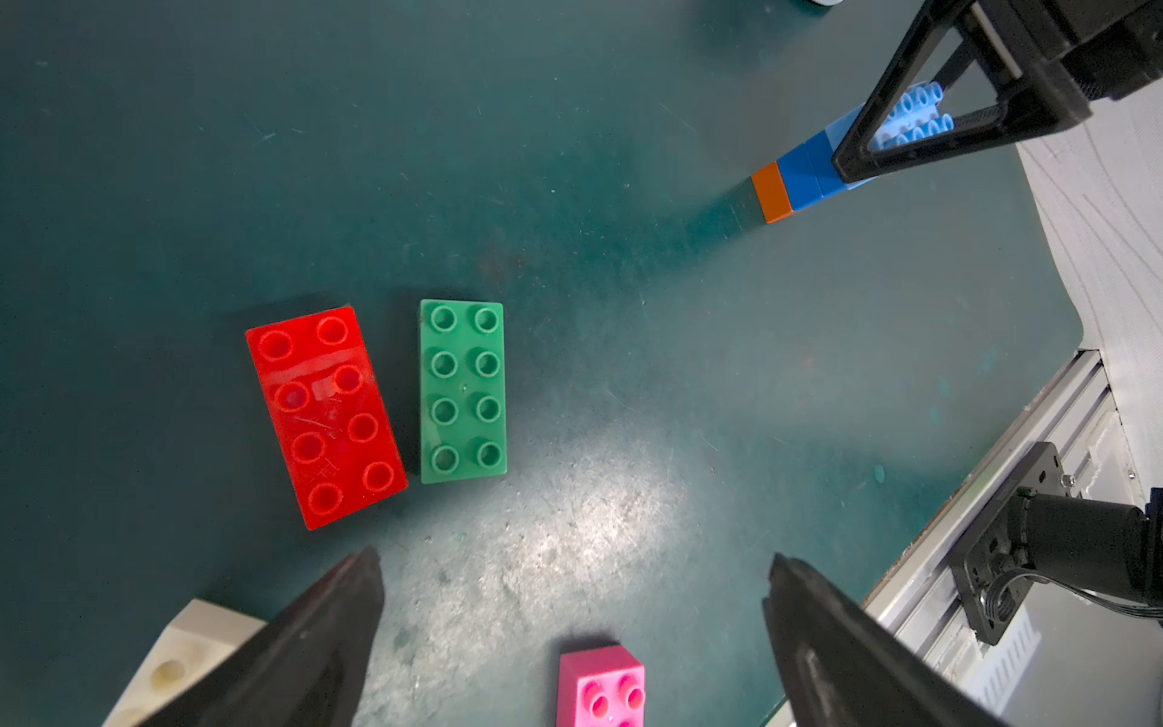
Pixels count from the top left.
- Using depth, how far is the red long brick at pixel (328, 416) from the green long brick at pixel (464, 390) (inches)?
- 1.8 inches
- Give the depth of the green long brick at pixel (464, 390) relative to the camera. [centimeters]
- 15.2 centimeters
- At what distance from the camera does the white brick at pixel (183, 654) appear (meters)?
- 0.113 meters
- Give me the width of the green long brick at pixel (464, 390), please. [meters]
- 0.031 meters
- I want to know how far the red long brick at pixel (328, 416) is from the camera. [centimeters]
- 13.6 centimeters
